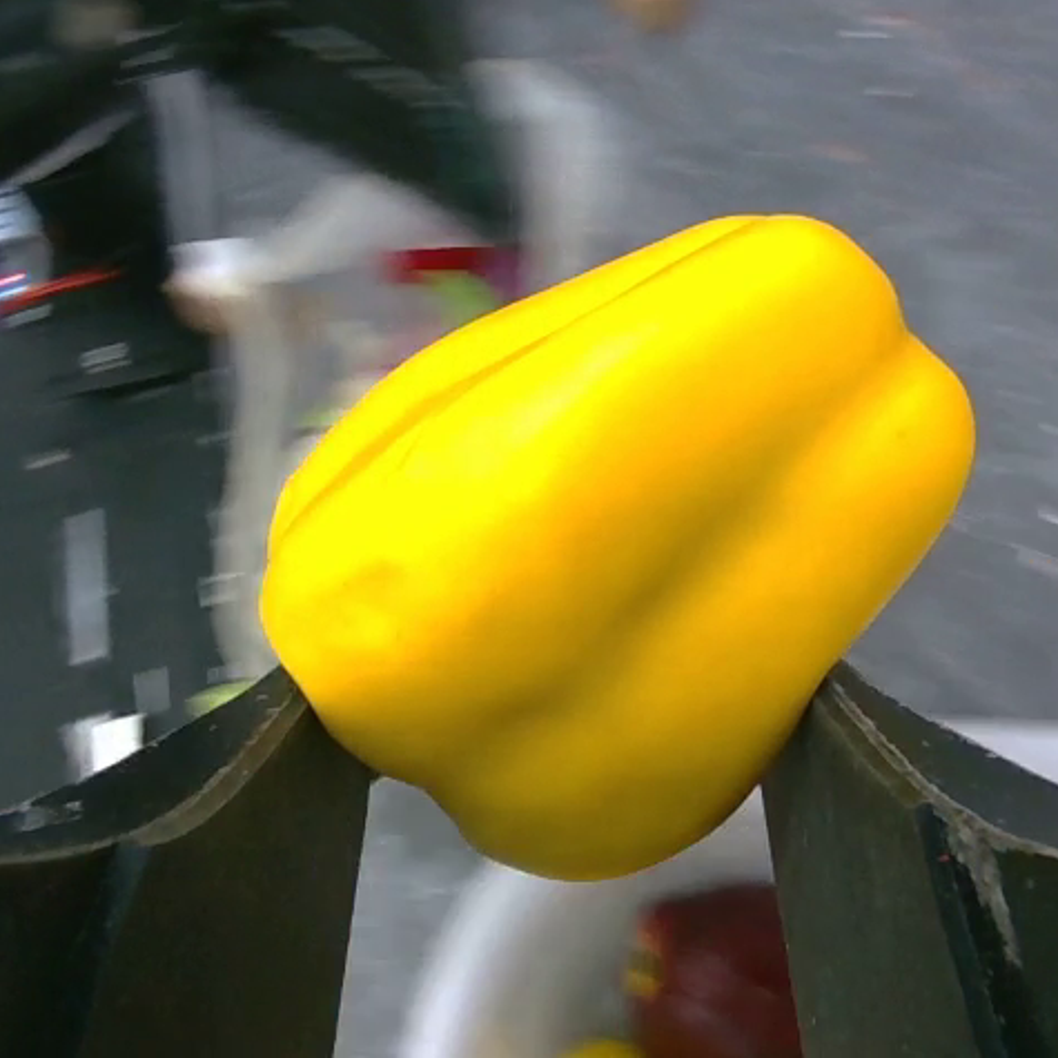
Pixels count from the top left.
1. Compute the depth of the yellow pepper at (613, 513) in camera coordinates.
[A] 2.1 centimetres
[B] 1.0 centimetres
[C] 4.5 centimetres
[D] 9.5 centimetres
D
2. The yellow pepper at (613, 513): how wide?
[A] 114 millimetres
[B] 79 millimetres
B
